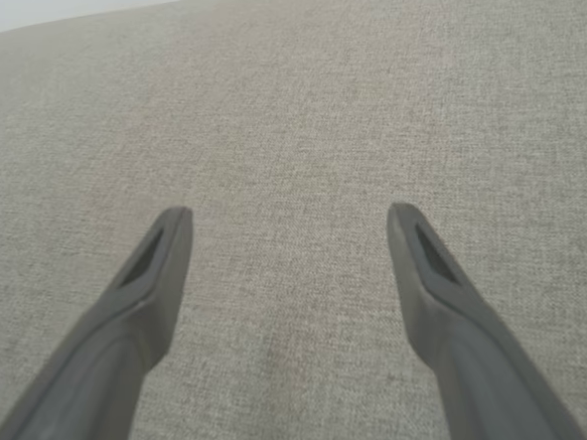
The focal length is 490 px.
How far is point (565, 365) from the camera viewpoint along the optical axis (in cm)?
12.4

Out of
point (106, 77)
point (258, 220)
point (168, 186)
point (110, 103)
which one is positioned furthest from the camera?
point (106, 77)

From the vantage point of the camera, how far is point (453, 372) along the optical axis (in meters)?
0.075

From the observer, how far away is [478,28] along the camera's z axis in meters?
0.238

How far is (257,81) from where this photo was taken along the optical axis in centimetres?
25.6

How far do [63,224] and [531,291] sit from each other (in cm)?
19.3

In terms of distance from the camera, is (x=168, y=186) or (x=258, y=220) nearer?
(x=258, y=220)

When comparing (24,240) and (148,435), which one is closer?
(148,435)

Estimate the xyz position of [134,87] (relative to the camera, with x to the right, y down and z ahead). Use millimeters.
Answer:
(-96, -80, 293)

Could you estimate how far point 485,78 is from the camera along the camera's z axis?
20.6 centimetres

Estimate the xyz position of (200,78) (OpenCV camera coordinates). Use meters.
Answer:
(-0.053, -0.081, 0.277)

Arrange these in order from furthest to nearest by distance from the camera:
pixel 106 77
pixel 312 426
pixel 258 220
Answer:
pixel 106 77, pixel 258 220, pixel 312 426

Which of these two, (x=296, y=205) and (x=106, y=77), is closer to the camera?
(x=296, y=205)

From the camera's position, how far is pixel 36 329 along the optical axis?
18.8 centimetres

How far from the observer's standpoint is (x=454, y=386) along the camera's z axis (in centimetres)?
7.5

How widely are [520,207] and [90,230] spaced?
6.79 inches

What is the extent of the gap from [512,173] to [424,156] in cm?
3.3

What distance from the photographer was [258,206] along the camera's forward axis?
19.3 cm

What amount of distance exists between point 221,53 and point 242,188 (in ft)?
0.429

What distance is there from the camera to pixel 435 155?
0.183 meters

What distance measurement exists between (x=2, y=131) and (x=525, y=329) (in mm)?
310

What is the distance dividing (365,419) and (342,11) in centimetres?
25.0

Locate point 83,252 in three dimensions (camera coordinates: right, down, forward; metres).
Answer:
(-0.087, 0.014, 0.205)
